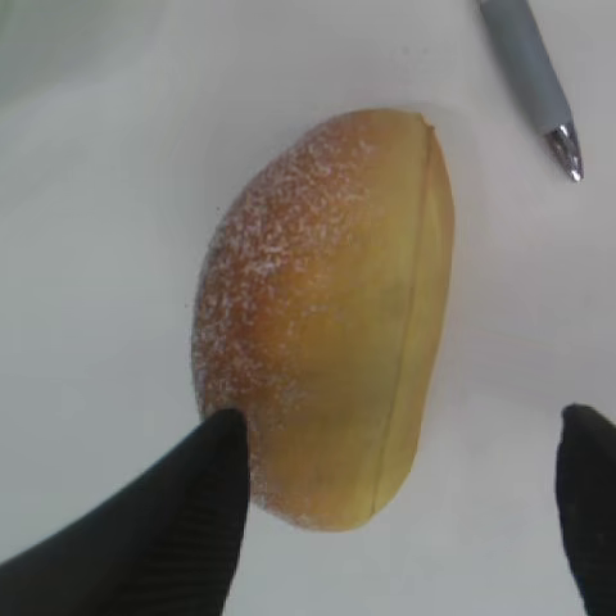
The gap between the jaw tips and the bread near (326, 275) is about 1.7 inches.
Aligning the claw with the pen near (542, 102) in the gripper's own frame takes 1.5 inches to the right and 2.3 inches up.
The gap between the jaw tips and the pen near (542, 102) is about 4.1 inches.
